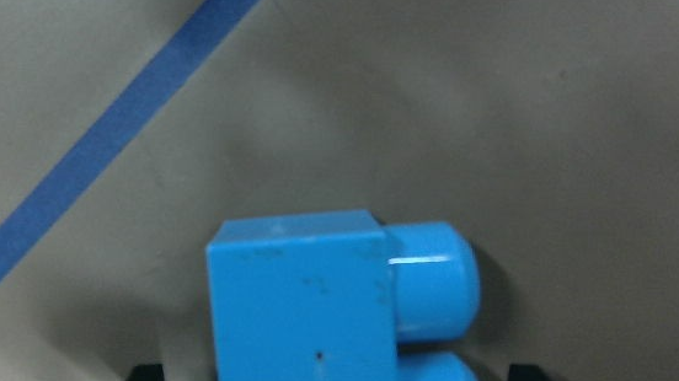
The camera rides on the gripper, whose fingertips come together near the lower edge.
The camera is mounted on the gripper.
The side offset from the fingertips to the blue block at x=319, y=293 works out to 7 millimetres left.
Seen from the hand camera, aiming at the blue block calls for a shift up.
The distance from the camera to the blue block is 117 millimetres.
